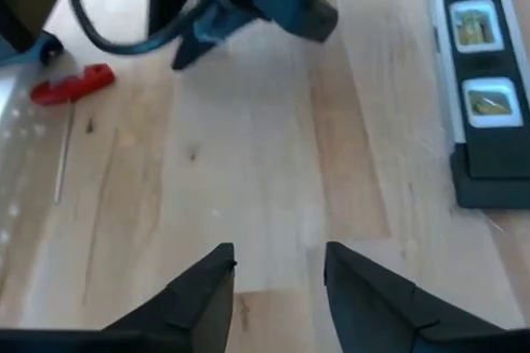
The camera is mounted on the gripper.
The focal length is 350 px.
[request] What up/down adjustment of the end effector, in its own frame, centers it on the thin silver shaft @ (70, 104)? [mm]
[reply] Up by 29 millimetres.
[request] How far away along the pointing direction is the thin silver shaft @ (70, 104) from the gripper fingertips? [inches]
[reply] 8.2 inches.
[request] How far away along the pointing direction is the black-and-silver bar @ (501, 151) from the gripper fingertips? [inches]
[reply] 2.6 inches.
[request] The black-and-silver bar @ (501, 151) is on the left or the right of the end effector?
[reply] Right.
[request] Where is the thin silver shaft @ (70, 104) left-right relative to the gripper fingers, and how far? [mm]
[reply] Left by 166 millimetres.
